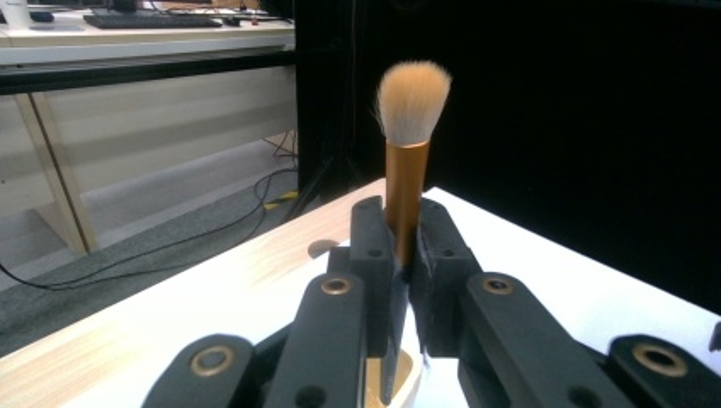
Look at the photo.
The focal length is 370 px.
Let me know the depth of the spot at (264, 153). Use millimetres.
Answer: 2044
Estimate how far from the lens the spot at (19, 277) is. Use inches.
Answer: 47.5
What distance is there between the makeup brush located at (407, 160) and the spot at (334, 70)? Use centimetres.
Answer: 136.2
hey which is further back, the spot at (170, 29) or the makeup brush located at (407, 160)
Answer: spot at (170, 29)
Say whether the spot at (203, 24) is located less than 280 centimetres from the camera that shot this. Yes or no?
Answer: yes
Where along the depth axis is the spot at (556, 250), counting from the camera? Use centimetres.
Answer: 53.1
